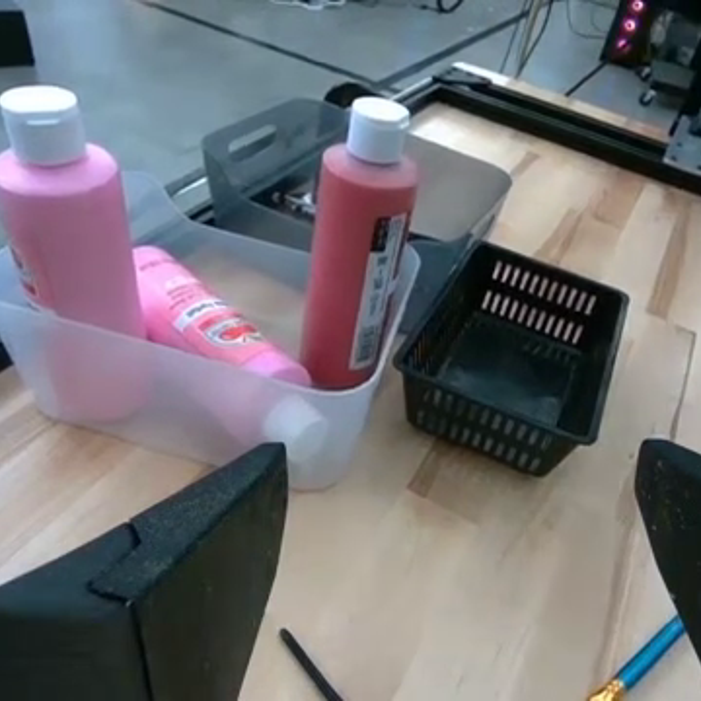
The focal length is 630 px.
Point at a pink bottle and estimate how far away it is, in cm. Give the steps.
Position in the image: (368, 176)
Edges: (314, 236), (400, 252)
Apparent size = sqrt((400 - 314)**2 + (252 - 236)**2) = 87 px
Actual size ~ 4.5 cm
Distance from the camera = focal length * actual size / apparent size = 630 * 4.5 / 87 = 32.6 cm
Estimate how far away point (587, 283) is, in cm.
42.6
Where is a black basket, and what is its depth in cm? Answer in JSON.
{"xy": [503, 361], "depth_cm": 43.5}
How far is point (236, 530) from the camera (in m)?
0.082
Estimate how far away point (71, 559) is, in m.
0.066
